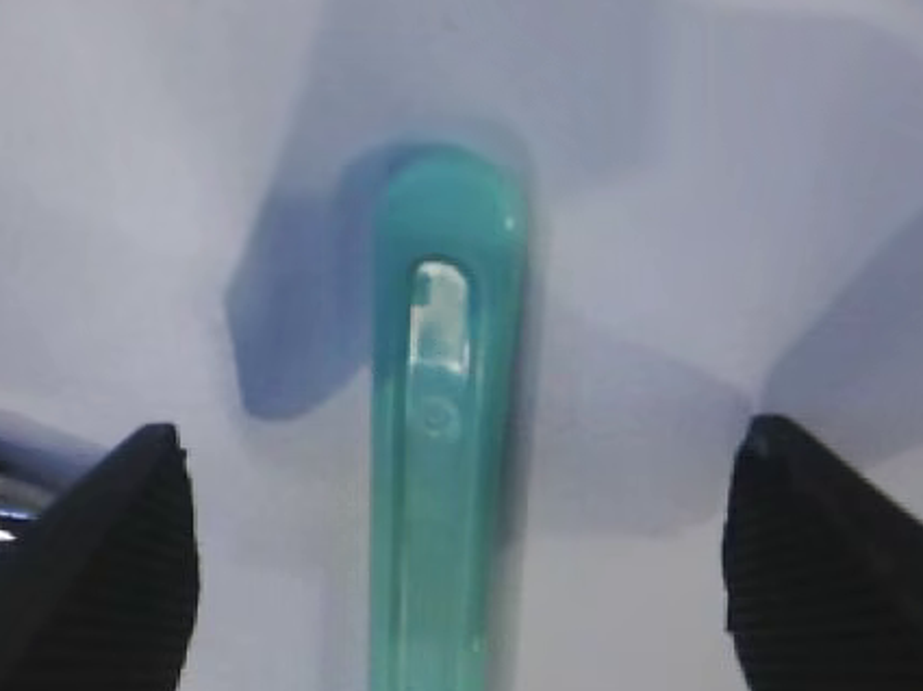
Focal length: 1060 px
measured fingertip distance to the mint-green knife at pixel column 450, row 220 - 1.2 inches
